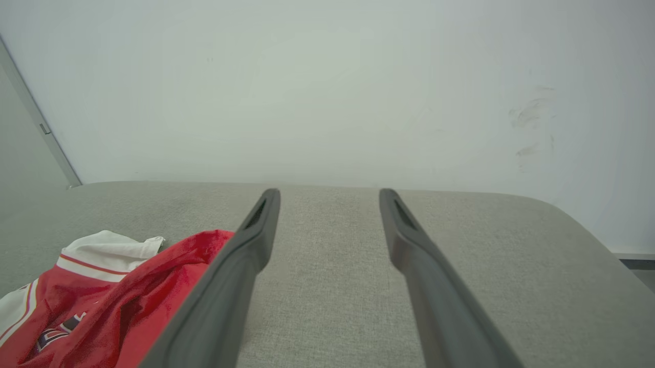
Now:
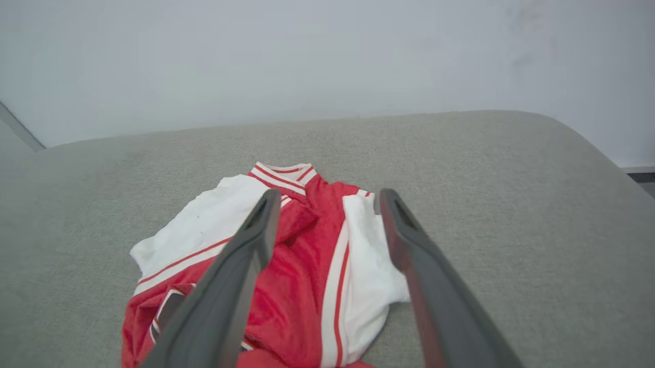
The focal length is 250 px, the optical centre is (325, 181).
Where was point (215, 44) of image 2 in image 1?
[260, 114]
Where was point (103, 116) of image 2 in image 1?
[146, 160]
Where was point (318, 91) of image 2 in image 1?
[342, 160]
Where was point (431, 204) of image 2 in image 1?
hidden
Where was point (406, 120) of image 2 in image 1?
[422, 197]
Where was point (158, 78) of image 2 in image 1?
[204, 135]
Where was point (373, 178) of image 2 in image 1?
hidden
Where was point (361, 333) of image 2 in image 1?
out of view
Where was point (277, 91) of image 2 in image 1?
[306, 157]
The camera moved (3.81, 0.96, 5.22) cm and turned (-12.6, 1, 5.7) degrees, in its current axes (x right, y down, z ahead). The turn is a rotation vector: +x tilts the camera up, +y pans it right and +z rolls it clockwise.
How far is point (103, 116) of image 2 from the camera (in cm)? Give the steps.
In image 1: (146, 160)
Lens distortion: too large to triangulate
Estimated depth ≈ 68.2 cm
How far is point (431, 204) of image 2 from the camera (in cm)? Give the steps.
In image 1: hidden, so can't triangulate
Estimated depth ≈ 25.8 cm
